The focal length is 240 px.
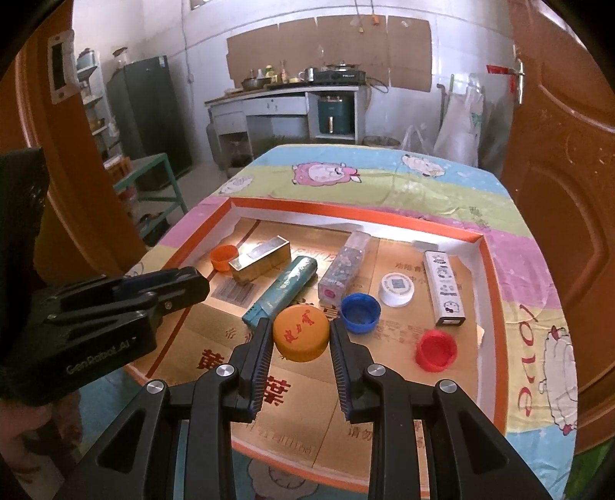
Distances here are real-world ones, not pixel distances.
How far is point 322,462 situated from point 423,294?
0.509 feet

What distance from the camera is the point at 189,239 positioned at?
232 millimetres

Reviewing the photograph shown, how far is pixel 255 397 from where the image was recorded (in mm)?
73

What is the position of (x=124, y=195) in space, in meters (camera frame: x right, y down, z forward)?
(-1.472, -0.554, 1.486)

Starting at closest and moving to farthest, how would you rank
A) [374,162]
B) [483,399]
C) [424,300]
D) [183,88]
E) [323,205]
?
[483,399] < [424,300] < [323,205] < [374,162] < [183,88]

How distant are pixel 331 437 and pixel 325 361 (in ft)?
0.181

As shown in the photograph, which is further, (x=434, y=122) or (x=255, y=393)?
(x=434, y=122)

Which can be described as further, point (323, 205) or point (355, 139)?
point (355, 139)

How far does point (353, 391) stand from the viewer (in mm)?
72

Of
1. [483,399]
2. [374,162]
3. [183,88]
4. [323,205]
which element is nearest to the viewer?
[483,399]

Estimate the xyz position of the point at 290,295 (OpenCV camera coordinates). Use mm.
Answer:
(-10, 26, 189)

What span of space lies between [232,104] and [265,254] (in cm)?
179.1

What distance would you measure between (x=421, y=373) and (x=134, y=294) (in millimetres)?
212

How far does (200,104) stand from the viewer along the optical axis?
6.557ft

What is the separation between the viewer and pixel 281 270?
22.3cm

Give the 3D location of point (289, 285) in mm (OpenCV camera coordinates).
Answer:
(-11, 18, 192)

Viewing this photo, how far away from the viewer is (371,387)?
0.242 feet

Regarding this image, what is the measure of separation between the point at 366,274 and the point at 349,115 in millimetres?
1562

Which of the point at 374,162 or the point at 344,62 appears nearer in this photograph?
the point at 374,162

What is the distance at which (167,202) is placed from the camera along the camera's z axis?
172.0 centimetres

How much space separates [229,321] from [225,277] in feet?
0.164

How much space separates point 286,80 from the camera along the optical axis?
158.7 cm

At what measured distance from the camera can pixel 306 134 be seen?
171.0 cm
